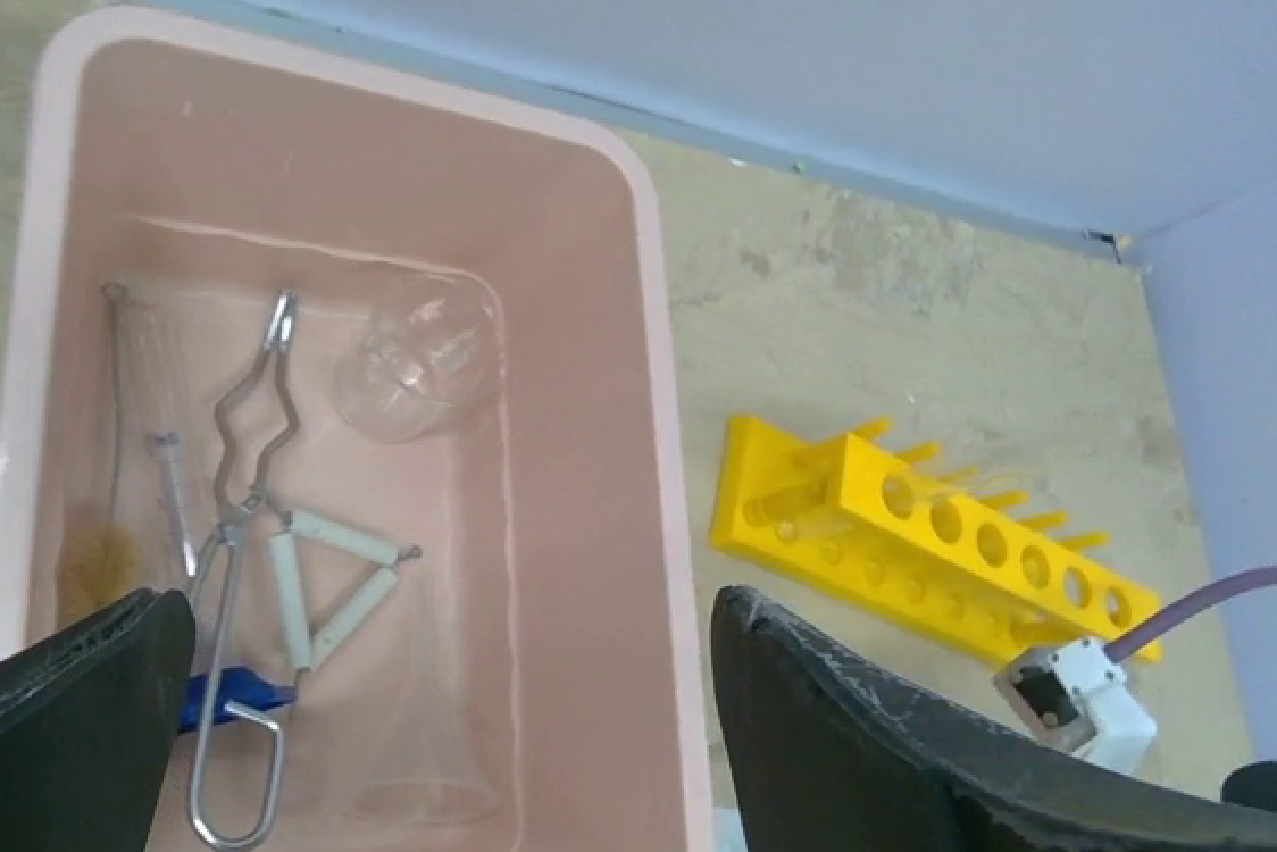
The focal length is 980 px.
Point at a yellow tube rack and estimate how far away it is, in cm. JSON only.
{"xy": [907, 514], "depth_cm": 46.0}
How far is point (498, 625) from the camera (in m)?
0.43
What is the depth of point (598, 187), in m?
0.37
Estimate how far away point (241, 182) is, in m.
0.37
